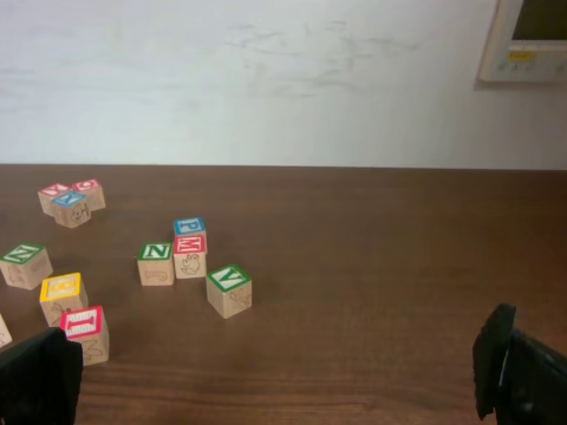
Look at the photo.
1. Work out which of the surface at column 363, row 224 and the surface at column 538, row 143 is closer to the camera.
surface at column 363, row 224
2. Report the depth value at the surface at column 227, row 272. Use inches. Number only.
13.4
3. dist the surface at column 122, row 295 to the surface at column 397, row 97 in inches? Number only.
18.6
4. hey which is further back, the surface at column 562, row 223 or the surface at column 397, row 97
surface at column 397, row 97
5. What's the distance to the surface at column 122, row 295 from the camera position in inches? Number only.
13.8
6. I want to know how far the surface at column 18, row 321 is from the camera. Use inches. Number only.
12.4
7. what's the real distance the surface at column 18, row 321 to the surface at column 538, row 143
Use inches. Number only.
29.4
